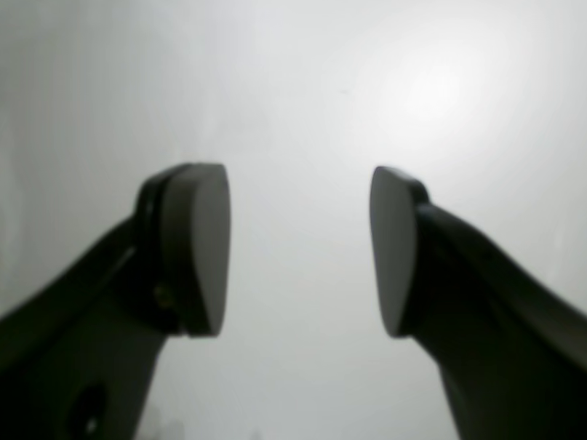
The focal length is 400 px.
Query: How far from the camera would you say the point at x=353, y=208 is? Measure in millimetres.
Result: 271 millimetres
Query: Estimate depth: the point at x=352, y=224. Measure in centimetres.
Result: 26.9 centimetres
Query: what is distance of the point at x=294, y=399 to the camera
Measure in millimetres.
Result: 247 millimetres
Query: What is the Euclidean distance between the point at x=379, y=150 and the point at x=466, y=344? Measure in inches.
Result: 8.8 inches
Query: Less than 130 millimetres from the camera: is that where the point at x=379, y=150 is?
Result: Nope
